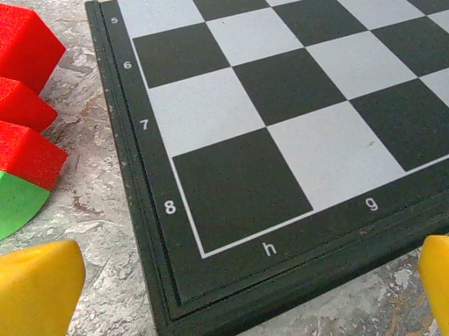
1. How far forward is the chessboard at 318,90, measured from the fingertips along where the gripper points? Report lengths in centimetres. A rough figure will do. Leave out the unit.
8
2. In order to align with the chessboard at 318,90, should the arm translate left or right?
right
